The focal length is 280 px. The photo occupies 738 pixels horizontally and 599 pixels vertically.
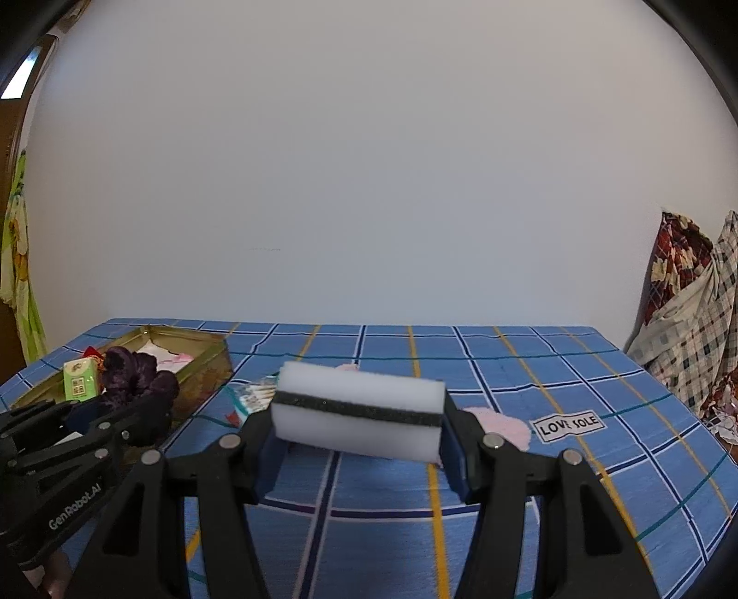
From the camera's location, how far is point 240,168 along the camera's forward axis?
0.408 m

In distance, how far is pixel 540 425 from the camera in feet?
0.753

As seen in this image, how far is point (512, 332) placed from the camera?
45.1 centimetres

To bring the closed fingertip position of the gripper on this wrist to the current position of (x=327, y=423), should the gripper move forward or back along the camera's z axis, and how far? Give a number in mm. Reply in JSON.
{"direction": "back", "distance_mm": 45}

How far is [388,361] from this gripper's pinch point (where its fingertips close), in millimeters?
246

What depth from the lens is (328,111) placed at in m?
0.362

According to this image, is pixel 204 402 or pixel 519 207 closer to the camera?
pixel 204 402

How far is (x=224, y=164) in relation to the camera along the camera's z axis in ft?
1.326

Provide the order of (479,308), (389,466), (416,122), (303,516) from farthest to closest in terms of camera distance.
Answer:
1. (479,308)
2. (416,122)
3. (389,466)
4. (303,516)

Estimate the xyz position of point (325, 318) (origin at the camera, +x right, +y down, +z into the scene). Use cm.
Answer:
(-6.4, 1.3, 49.3)

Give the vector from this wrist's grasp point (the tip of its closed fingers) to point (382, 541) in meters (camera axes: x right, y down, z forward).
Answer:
(0.011, 0.108, 0.004)

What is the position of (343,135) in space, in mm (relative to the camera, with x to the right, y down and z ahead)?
(-30, -270, 376)

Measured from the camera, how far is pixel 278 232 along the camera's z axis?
1.463 feet

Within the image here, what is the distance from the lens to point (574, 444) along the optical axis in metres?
0.192

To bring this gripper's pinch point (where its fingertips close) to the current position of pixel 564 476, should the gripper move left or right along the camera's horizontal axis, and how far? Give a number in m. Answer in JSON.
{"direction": "right", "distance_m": 0.054}

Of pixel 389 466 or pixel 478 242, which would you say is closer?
pixel 389 466

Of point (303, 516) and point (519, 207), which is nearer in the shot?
point (303, 516)

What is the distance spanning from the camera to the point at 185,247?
460 millimetres

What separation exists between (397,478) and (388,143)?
1.403 ft

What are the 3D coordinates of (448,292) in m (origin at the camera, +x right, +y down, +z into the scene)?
(0.144, -0.031, 0.465)

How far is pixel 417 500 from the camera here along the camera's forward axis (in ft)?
0.543

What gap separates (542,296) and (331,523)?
507 mm

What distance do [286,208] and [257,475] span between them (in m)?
0.434

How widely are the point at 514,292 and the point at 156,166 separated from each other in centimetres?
73.6

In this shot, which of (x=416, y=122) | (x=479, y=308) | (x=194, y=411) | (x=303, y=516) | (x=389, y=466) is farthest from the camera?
(x=479, y=308)

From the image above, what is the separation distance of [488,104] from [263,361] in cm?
54.4
